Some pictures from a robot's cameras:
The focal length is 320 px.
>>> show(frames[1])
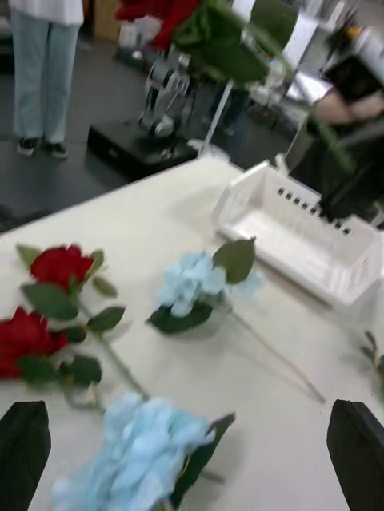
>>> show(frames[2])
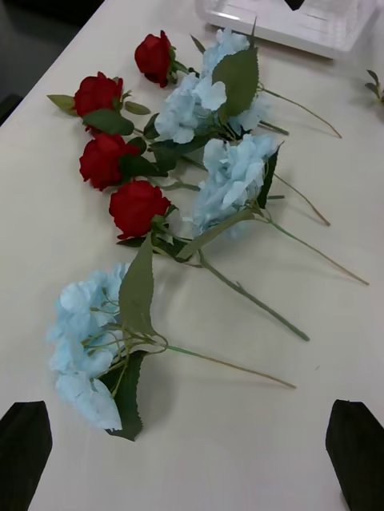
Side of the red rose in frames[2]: left.
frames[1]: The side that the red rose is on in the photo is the left.
